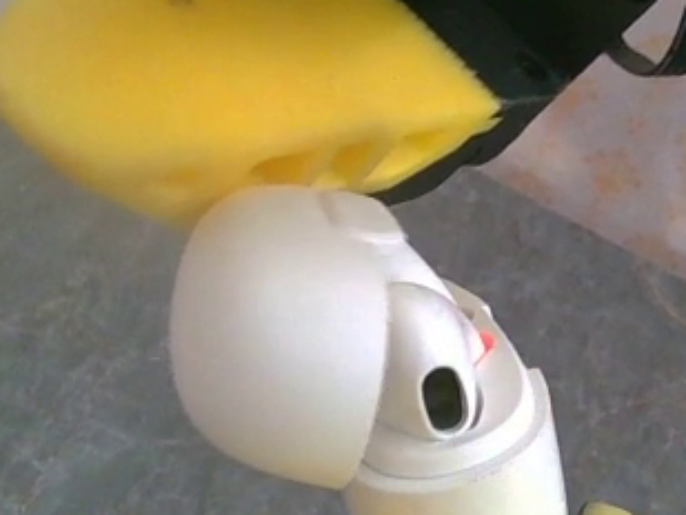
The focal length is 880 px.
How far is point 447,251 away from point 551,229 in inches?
4.59

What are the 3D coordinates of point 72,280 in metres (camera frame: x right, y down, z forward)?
(-0.182, 0.016, 0.627)

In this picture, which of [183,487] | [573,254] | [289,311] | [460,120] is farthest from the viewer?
[573,254]

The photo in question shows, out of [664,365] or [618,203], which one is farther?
[618,203]

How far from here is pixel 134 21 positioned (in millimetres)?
89

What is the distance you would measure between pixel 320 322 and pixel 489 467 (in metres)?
0.019

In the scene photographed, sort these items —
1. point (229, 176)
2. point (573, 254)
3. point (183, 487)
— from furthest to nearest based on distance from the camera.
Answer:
point (573, 254)
point (183, 487)
point (229, 176)

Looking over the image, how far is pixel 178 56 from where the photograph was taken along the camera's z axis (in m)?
0.089

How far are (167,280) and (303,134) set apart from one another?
0.564 meters

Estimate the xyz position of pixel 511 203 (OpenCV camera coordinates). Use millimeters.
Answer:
(158, -51, 801)

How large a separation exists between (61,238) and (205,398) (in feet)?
2.010

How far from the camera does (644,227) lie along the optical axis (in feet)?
2.697

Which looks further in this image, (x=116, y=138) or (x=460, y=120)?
(x=460, y=120)

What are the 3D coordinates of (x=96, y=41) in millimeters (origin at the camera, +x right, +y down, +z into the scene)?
(-23, -20, 85)

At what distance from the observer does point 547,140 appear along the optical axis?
0.833m

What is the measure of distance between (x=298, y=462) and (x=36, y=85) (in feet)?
0.129

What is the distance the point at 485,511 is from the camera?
7.2cm

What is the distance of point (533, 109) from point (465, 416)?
0.069m

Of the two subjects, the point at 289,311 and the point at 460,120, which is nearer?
the point at 289,311

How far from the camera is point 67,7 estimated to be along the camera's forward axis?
0.279ft

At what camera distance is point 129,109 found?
0.082 metres

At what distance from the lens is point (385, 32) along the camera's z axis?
0.110m

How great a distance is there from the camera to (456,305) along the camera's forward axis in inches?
3.07
